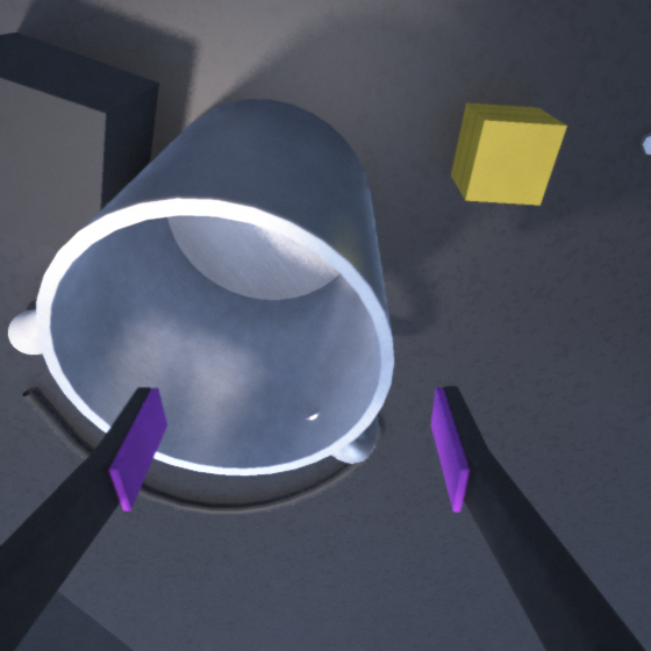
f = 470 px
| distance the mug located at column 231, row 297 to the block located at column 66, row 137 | 9.2 cm. |
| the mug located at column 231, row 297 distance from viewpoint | 20.8 cm. |
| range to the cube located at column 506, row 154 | 15.2 cm. |
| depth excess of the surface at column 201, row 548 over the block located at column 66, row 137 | 21.7 cm. |
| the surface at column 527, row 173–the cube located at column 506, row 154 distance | 1.0 cm. |
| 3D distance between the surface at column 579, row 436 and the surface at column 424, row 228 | 16.3 cm. |
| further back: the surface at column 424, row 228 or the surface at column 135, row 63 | The surface at column 424, row 228. |
